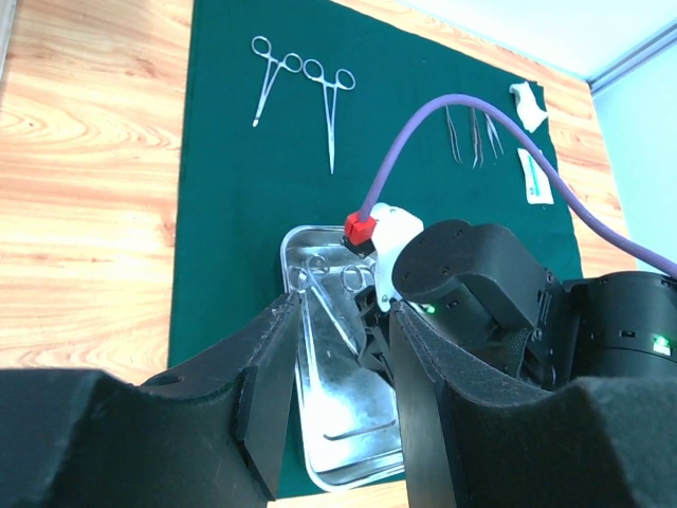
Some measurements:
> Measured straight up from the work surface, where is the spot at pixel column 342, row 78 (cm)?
roughly 0.0 cm
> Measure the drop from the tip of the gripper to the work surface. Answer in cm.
roughly 26.6 cm
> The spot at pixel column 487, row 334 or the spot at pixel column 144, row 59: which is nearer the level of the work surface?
the spot at pixel column 144, row 59
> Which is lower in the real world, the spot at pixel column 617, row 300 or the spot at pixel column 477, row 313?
the spot at pixel column 477, row 313
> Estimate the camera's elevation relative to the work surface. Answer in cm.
roughly 39.8 cm
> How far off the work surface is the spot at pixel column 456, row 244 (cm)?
roughly 23.2 cm
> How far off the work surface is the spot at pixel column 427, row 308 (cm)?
roughly 21.4 cm
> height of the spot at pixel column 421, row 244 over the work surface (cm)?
roughly 20.6 cm
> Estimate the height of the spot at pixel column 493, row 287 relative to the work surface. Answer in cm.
roughly 25.1 cm
